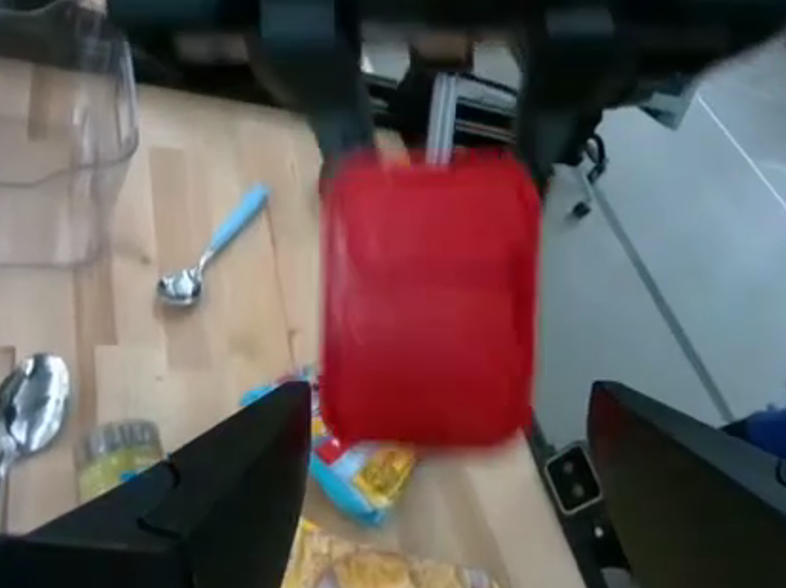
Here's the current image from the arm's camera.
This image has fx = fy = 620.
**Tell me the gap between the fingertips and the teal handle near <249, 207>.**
From the end effector fingertips to the teal handle near <249, 207> it is 43.6 centimeters.

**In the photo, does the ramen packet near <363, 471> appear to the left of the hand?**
yes

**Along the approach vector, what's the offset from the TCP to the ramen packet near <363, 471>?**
Ignoring sideways offset, the ramen packet near <363, 471> is ahead of the fingertips along the gripper's axis by 23.0 centimeters.

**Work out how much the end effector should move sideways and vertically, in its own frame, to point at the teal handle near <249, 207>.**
Aligning the claw with the teal handle near <249, 207> in the gripper frame takes 13.7 centimeters left and 4.9 centimeters down.

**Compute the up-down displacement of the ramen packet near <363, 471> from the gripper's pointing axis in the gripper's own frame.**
In the gripper's frame, the ramen packet near <363, 471>'s up/down displacement from the approach line is 18.0 centimeters down.

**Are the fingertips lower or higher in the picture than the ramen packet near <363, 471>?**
In the picture, the fingertips appear higher than the ramen packet near <363, 471>.

